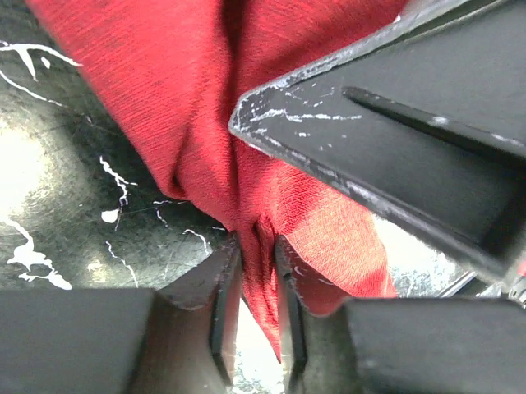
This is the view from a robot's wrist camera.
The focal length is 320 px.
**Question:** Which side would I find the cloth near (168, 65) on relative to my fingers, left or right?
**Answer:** left

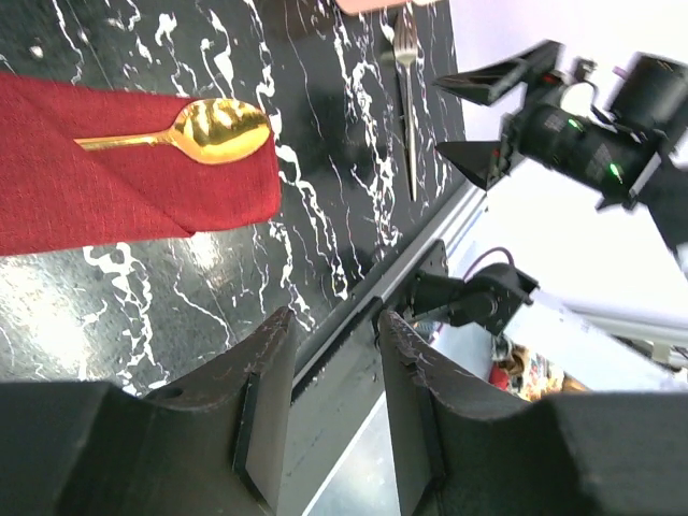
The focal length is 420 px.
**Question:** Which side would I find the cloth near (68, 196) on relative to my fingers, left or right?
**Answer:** left

